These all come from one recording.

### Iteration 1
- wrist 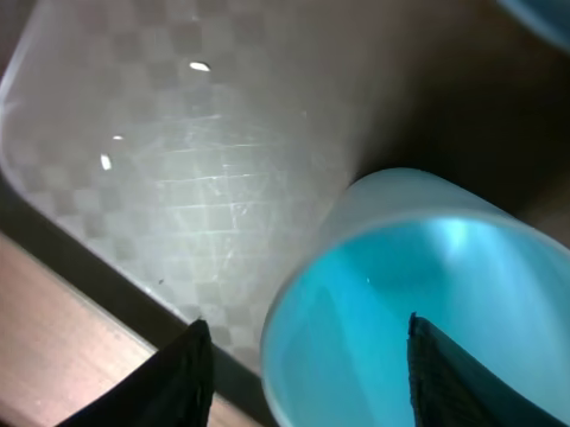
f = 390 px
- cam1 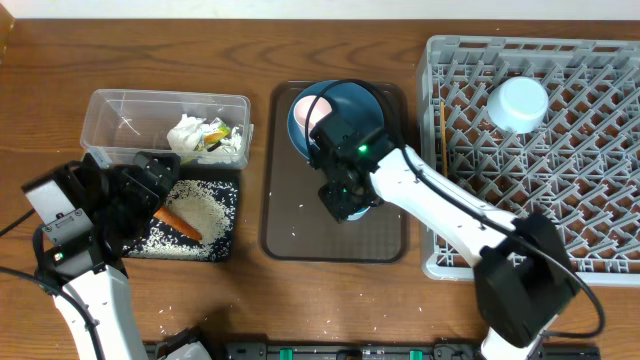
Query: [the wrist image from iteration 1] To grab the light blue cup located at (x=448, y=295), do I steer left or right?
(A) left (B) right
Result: B

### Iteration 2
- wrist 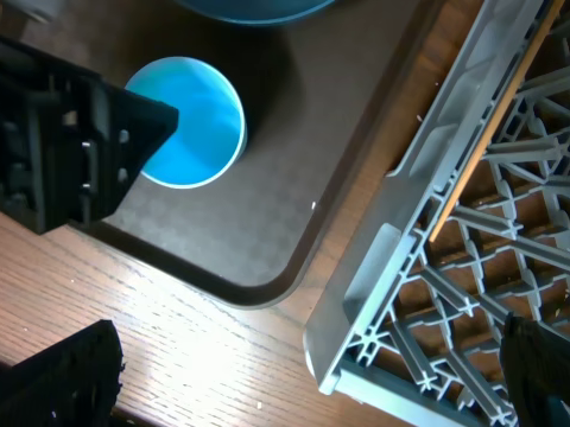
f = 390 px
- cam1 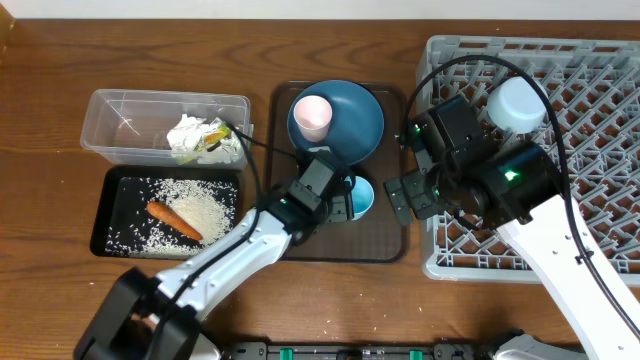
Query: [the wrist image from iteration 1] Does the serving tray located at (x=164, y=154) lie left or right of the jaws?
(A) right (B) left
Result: B
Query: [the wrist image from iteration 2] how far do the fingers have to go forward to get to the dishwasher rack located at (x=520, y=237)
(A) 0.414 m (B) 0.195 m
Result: B
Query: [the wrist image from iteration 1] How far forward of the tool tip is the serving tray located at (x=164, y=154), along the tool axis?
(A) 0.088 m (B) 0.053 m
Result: A
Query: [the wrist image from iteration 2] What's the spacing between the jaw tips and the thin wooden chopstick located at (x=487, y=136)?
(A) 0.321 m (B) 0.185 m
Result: B
